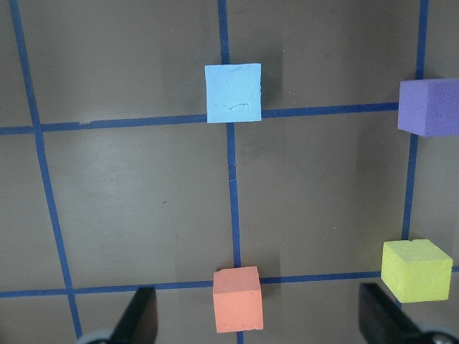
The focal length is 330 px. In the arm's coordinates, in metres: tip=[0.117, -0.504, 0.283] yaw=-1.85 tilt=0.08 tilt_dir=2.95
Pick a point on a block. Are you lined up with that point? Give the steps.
Block: pixel (238, 307)
Spot straight below the gripper: (238, 173)
Offset right in the image ≈ -0.005 m
Offset up in the image ≈ -0.165 m
Image right, in the arm's axes = (cos(yaw), sin(yaw)) = (cos(-1.85), sin(-1.85)) = (-0.276, -0.961)
Image up, in the arm's axes = (-sin(yaw), cos(yaw)) = (0.961, -0.276)
Move = offset right × image right + offset up × image up = -0.005 × (-0.276, -0.961) + (-0.165) × (0.961, -0.276) = (-0.157, 0.050) m
Goal = tip + move = (0.117, -0.504) + (-0.157, 0.050) = (-0.040, -0.454) m
Distance to move = √((-0.157)² + 0.050²) = 0.165 m
Lined up (within 0.02 m)? 0.165 ≥ 0.02, so no
